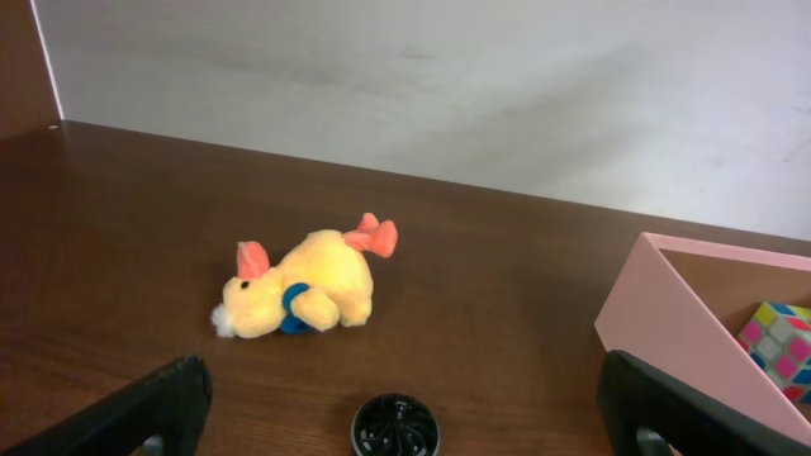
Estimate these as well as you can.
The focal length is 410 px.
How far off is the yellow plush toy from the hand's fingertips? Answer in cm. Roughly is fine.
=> 22
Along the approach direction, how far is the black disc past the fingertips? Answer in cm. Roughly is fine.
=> 9
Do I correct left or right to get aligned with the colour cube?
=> right
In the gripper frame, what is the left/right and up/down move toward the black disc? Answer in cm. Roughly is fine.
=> left 1, down 14
